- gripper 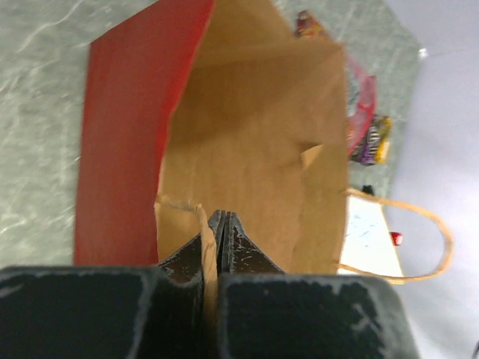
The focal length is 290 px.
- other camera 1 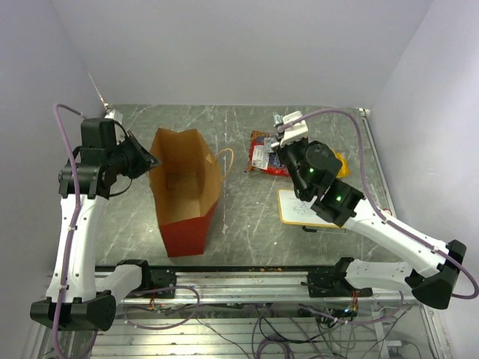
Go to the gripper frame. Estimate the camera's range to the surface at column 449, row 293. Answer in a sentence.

The distance from the camera to the surface at column 449, row 293 is 73.7 cm.

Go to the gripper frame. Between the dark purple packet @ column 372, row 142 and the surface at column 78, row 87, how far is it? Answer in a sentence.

From the surface at column 78, row 87 to the dark purple packet @ column 372, row 142 it is 58.4 cm.

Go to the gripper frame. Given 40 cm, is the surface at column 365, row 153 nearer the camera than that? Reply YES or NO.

NO

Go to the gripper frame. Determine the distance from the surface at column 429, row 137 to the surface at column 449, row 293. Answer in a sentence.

The actual distance between the surface at column 429, row 137 and the surface at column 449, row 293 is close to 42.2 cm.

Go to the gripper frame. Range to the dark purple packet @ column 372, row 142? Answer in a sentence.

From the lens, the dark purple packet @ column 372, row 142 is about 65.9 cm away.

